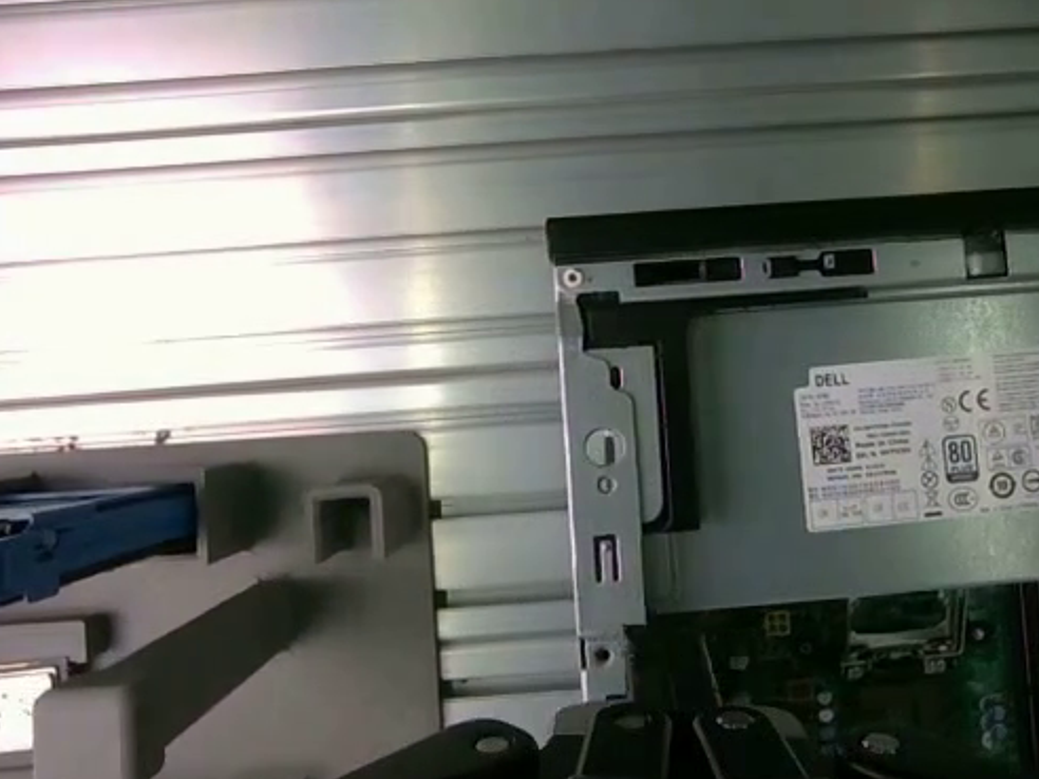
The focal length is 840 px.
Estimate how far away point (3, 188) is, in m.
0.374
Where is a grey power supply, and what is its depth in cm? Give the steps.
Location: (907, 442)
Edges: (876, 293), (903, 590)
Apparent span = sqrt((903 - 876)^2 + (590 - 293)^2) = 298 px
True span ≈ 7.7 cm
Distance from the camera = focal length * true span / apparent span = 840 * 7.7 / 298 = 21.7 cm
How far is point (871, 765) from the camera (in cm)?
10.4
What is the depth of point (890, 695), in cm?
35.0
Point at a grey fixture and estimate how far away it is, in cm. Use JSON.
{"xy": [360, 655], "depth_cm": 36.2}
